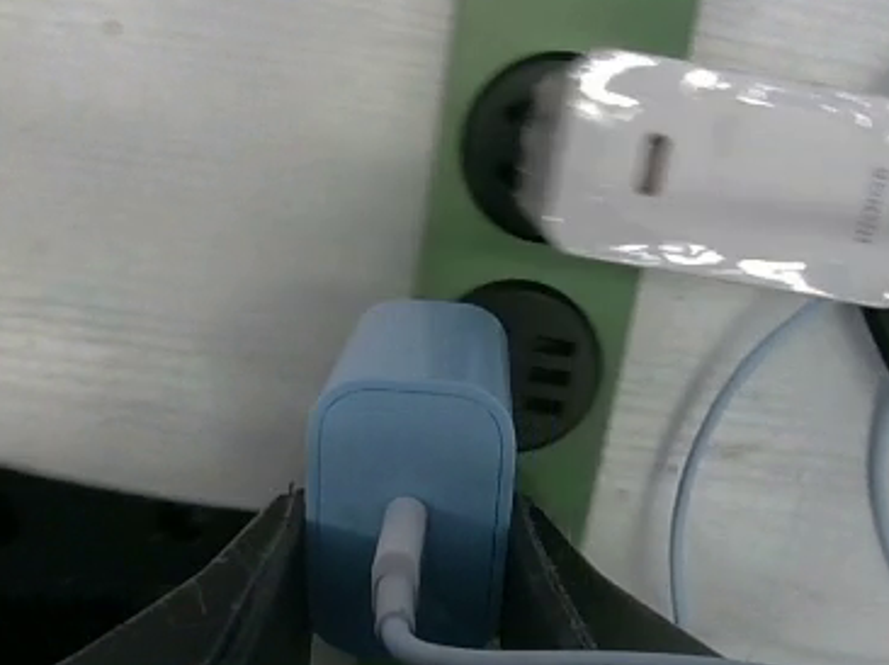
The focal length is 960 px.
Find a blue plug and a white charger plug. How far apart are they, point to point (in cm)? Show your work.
Blue plug: at (409, 421), depth: about 12.3 cm
White charger plug: at (664, 161), depth: about 13.2 cm
Gap across the image: about 5.0 cm
Depth gap = 13.2 - 12.3 = 0.9 cm
Straight-line distance = sqrt(gap across the image^2 + depth gap^2) = sqrt(5.0^2 + 0.9^2) = 5.1 cm
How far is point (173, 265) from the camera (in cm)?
22.4
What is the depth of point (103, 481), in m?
0.238
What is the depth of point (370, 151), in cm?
21.6
